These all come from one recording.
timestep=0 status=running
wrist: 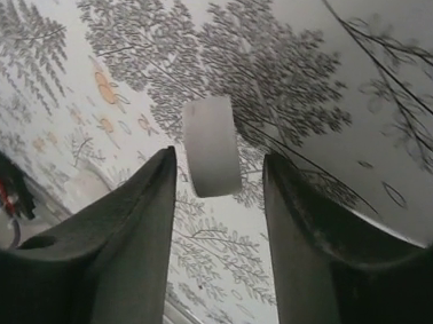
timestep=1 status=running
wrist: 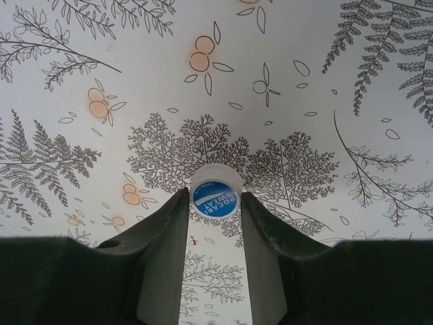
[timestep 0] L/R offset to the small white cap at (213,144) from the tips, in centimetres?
0.2 cm left

